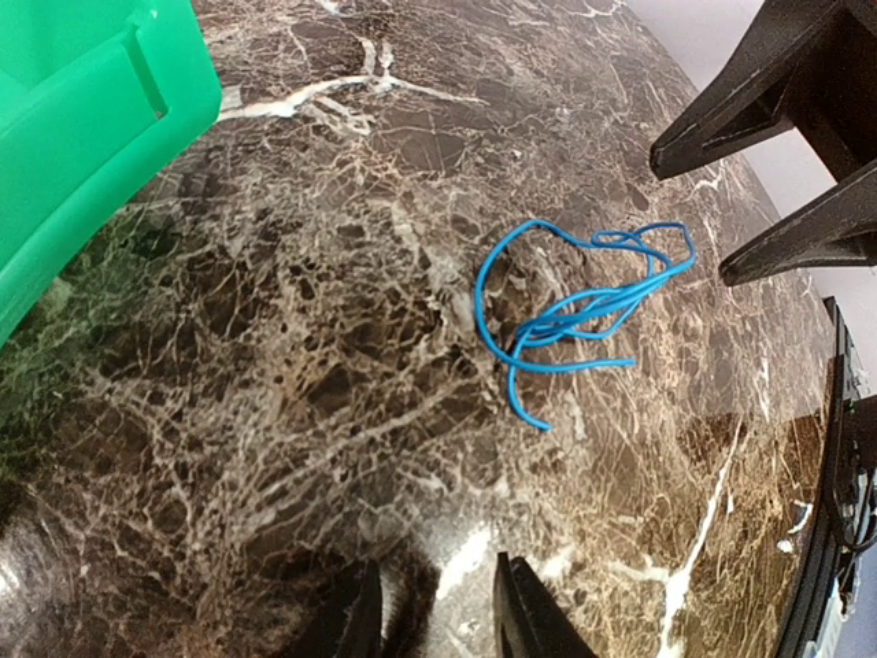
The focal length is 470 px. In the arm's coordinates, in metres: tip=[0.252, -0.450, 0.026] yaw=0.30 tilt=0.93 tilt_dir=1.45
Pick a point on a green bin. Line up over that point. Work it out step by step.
Green bin: at (111, 88)
Spot straight below the gripper: (413, 574)
Gap right in the image ≈ -0.082 m
Gap up in the image ≈ 0.079 m
Image right, in the arm's axes = (cos(yaw), sin(yaw)) = (cos(0.30), sin(0.30)) = (0.955, 0.296)
Image up, in the arm's axes = (-sin(yaw), cos(yaw)) = (-0.296, 0.955)
Move = gap right × image right + gap up × image up = -0.082 × (0.955, 0.296) + 0.079 × (-0.296, 0.955) = (-0.102, 0.051) m
New position = tip + move = (0.252, -0.450) + (-0.102, 0.051) = (0.150, -0.399) m
Length of the move = √((-0.102)² + 0.051²) = 0.114 m
Lined up before moving (within 0.02 m)? 0.114 ≥ 0.02, so no
